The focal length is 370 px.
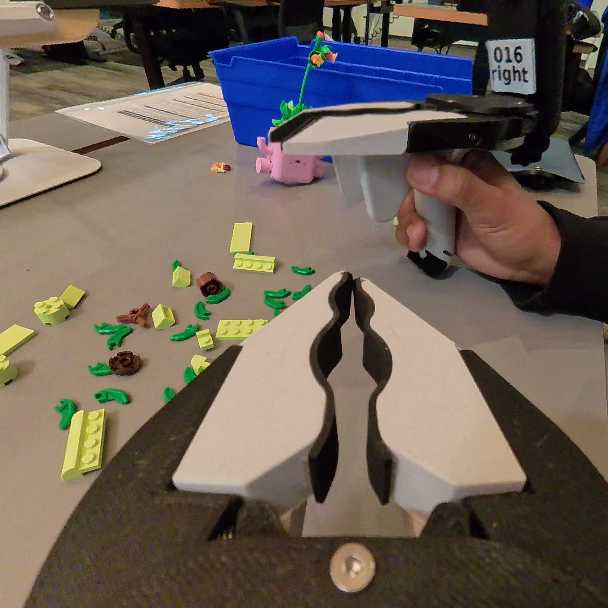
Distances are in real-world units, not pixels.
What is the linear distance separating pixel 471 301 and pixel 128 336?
24.2 centimetres

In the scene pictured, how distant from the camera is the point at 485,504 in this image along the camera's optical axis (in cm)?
5.7

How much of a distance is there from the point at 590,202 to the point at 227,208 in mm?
408

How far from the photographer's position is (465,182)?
0.681ft

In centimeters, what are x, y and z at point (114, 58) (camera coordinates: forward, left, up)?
(432.6, 190.5, 256.8)

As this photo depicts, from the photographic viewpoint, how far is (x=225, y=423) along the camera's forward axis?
78 millimetres

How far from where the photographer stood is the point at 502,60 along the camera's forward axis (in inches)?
8.84

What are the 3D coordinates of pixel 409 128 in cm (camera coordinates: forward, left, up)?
(18.7, -5.6, 9.0)

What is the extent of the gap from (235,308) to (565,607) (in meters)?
0.25

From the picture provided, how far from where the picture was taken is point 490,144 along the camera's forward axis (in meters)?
0.19

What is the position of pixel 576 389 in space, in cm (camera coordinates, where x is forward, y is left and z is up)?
(20.5, -17.0, -5.3)

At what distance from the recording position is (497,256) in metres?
0.25

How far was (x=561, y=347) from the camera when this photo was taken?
231 mm

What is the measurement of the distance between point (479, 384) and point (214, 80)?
13.064ft

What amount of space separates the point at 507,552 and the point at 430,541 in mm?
11

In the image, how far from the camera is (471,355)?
0.287 feet

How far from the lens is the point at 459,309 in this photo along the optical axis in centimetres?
26.5
